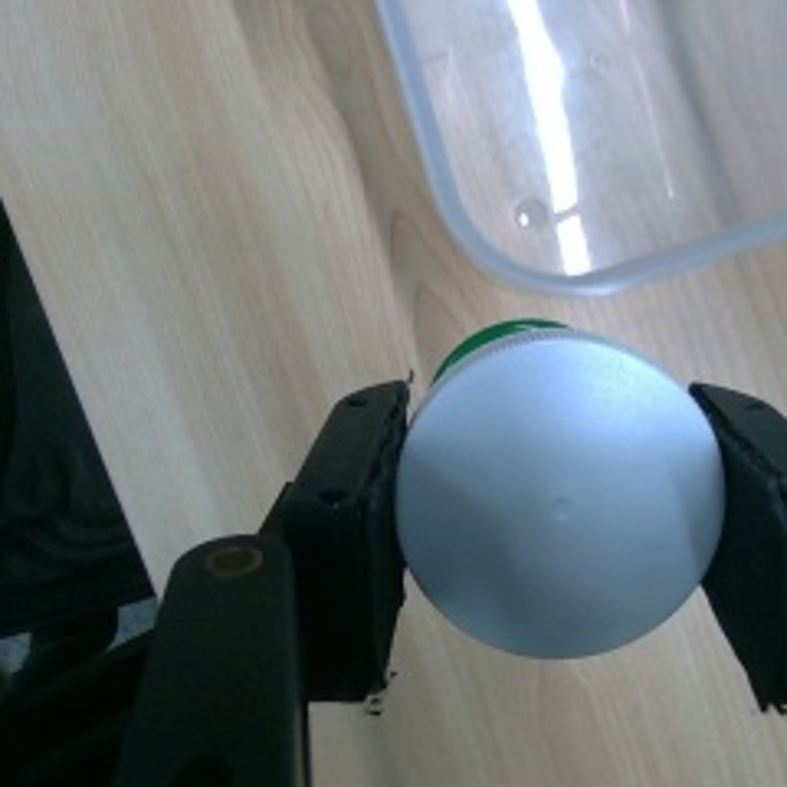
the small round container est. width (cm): 4
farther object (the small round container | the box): box
